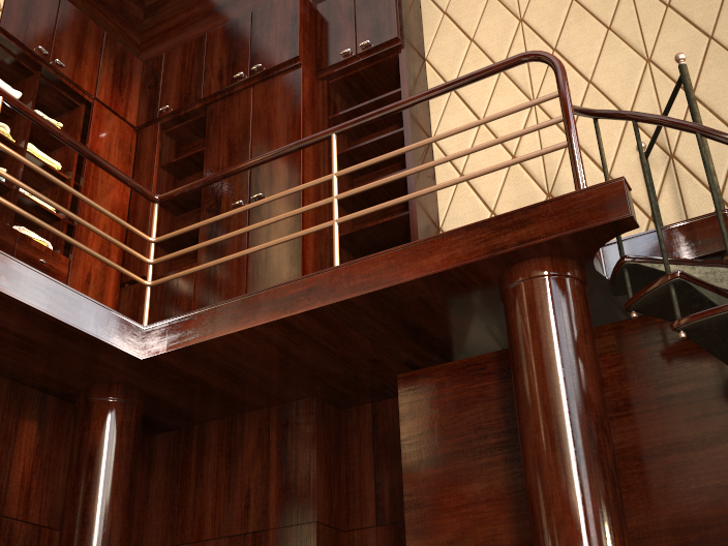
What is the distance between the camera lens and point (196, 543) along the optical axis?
14.8 ft

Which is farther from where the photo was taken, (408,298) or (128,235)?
(128,235)

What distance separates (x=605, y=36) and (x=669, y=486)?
2.56 metres

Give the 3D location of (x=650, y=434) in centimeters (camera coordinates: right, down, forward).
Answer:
(101, 57, 328)

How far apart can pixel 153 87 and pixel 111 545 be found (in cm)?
303

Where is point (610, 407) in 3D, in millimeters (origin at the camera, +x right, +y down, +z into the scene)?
(903, 494, 3396)

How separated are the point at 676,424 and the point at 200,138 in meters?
3.62

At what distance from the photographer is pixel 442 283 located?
3.51 meters

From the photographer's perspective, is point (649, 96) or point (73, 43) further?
point (73, 43)

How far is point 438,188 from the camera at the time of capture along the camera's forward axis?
3.65 m

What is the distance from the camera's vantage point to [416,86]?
513cm

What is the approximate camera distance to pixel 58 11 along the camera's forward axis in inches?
213

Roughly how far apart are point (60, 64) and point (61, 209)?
172cm

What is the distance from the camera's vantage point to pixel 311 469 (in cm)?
433

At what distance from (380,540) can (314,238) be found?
156 centimetres

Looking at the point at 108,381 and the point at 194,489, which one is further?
the point at 194,489

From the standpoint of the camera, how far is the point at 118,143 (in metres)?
5.58

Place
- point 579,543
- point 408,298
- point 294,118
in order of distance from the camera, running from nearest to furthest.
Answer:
point 579,543 < point 408,298 < point 294,118

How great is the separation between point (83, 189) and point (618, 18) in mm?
3081

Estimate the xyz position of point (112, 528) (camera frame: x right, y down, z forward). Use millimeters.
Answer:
(-1104, 1121, 4015)

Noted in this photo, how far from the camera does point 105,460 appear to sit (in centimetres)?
413

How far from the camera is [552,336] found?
3.21 meters

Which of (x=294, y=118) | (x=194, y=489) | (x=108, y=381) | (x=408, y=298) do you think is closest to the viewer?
(x=408, y=298)
